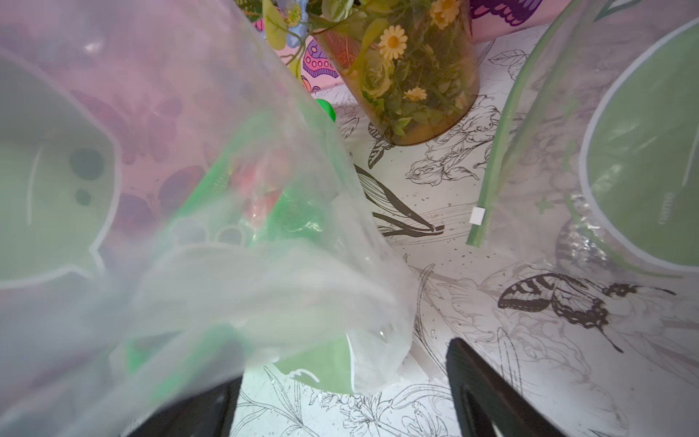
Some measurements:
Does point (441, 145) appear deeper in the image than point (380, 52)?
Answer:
Yes
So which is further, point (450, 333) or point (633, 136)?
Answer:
Point (450, 333)
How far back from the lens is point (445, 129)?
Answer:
12.0 in
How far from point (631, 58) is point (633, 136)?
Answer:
1.7 in
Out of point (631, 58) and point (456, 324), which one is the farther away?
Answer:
Point (456, 324)
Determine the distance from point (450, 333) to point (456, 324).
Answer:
0.4 in
